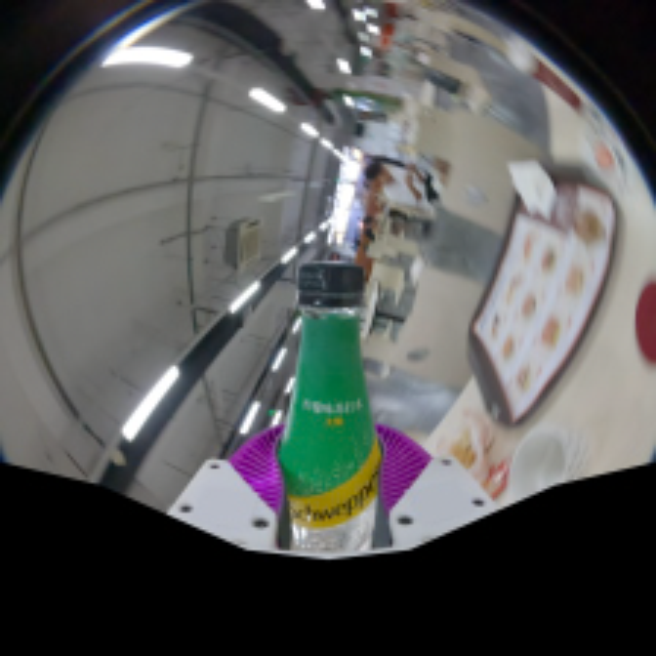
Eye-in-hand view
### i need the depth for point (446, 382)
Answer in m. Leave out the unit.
0.75

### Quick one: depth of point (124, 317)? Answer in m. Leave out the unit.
2.41

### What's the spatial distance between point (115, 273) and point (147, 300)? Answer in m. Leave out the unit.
0.70

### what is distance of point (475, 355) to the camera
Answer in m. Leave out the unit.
0.47

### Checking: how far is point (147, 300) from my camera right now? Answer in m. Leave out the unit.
2.77

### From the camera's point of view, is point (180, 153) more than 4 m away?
Nope

